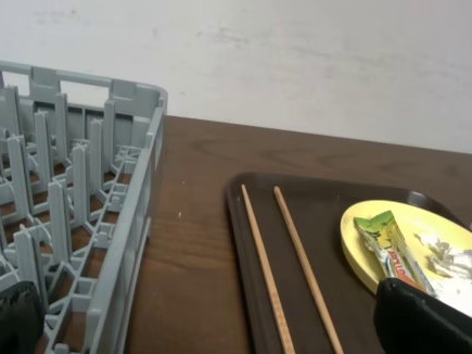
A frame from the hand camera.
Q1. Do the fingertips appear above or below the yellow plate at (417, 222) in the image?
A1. below

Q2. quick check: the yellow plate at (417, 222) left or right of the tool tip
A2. right

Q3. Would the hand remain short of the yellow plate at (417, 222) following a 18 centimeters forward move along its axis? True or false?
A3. true

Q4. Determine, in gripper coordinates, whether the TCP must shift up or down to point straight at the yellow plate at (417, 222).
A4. down

